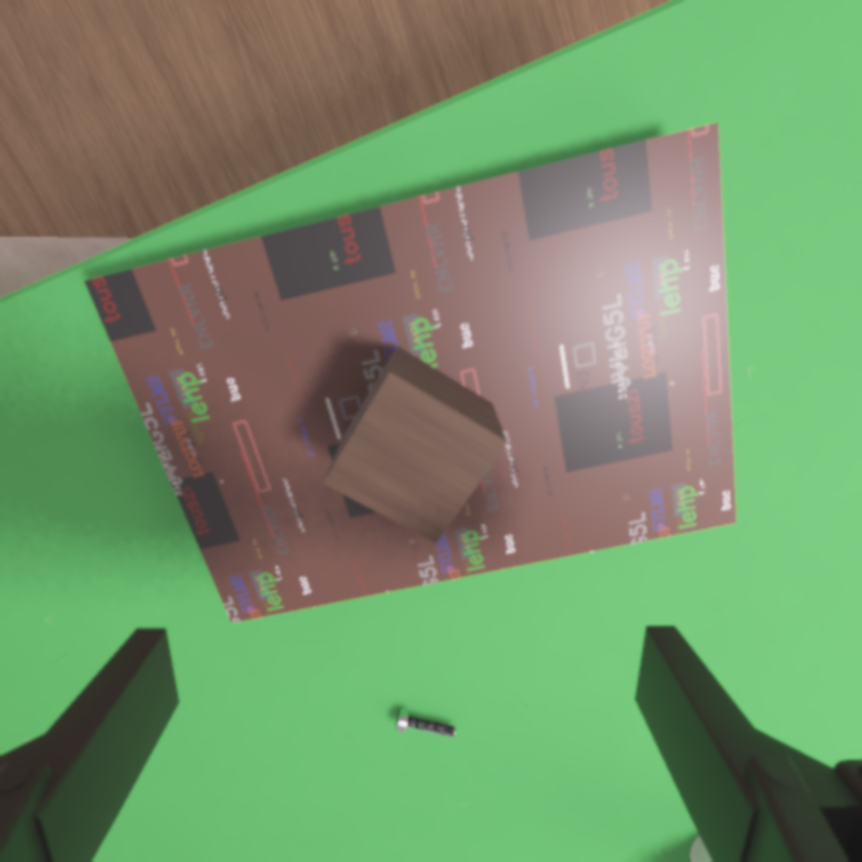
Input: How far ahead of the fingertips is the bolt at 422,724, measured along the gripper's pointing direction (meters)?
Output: about 0.087 meters
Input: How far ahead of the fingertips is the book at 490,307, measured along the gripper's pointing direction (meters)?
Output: about 0.068 meters
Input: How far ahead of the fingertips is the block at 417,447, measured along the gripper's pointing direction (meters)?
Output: about 0.033 meters
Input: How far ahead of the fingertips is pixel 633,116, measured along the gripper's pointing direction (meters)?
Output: about 0.087 meters
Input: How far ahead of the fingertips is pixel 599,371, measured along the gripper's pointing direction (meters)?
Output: about 0.068 meters
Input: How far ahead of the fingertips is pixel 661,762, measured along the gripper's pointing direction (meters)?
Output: about 0.093 meters
